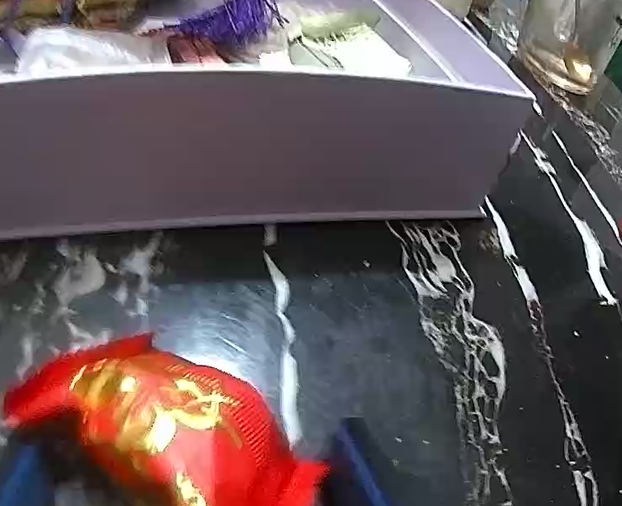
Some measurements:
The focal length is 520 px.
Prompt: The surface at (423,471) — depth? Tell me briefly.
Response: The estimated depth of the surface at (423,471) from the camera is 5.0 inches.

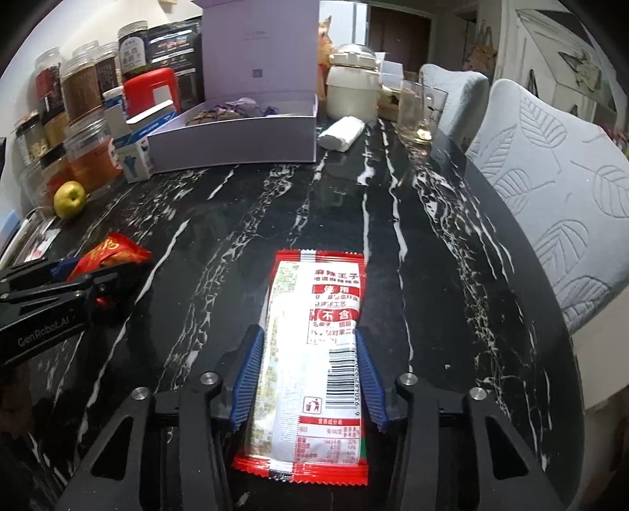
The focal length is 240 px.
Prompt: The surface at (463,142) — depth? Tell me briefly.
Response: The estimated depth of the surface at (463,142) from the camera is 16.7 inches.

